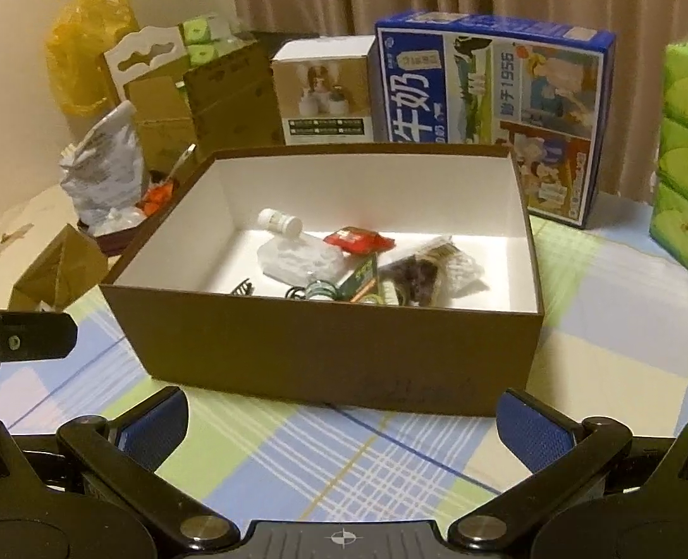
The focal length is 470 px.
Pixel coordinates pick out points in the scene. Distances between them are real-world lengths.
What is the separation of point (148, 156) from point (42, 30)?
2.291ft

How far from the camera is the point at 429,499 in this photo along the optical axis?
30.9 centimetres

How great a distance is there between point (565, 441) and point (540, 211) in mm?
499

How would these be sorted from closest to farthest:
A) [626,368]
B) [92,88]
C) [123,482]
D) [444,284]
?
[123,482] < [626,368] < [444,284] < [92,88]

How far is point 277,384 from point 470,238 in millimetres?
280

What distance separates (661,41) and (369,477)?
51.44 inches

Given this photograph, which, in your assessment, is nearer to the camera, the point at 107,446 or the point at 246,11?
the point at 107,446

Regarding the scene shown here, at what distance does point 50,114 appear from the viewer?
4.637 feet

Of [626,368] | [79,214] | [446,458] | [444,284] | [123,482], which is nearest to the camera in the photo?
[123,482]

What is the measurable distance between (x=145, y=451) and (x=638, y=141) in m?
1.474

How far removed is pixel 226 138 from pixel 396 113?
0.865 metres

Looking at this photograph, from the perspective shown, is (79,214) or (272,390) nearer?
(272,390)

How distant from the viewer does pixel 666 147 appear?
407 mm

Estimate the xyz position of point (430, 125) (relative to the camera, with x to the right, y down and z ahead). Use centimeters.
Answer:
(10.8, -19.2, 56.2)

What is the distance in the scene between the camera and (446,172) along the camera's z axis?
48.3cm

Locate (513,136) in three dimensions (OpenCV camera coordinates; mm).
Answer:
(195, -164, 502)

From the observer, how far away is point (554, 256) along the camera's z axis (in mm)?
488

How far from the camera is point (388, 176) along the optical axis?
502 millimetres

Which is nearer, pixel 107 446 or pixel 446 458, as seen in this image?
pixel 107 446

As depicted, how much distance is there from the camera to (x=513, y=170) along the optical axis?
42.7cm

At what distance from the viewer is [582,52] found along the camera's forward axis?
1.275 ft

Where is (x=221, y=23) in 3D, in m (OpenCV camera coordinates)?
(-0.397, -0.823, 1.326)

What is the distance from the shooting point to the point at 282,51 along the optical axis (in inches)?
23.56
